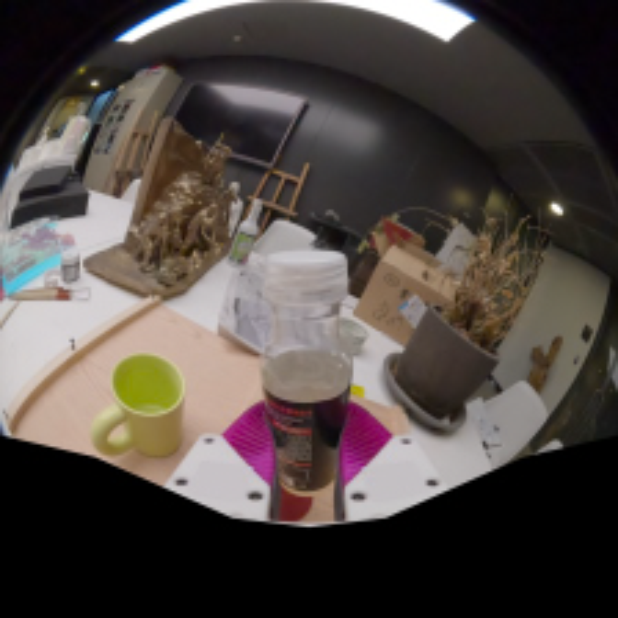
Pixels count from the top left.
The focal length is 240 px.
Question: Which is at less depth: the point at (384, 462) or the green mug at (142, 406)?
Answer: point at (384, 462)

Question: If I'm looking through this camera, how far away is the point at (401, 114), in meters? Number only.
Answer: 1.767

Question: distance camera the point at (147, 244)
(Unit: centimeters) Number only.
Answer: 42.4

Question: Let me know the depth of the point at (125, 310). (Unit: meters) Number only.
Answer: 0.335

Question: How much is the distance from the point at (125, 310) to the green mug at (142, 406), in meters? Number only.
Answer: 0.211

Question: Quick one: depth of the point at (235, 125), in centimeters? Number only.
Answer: 182.1

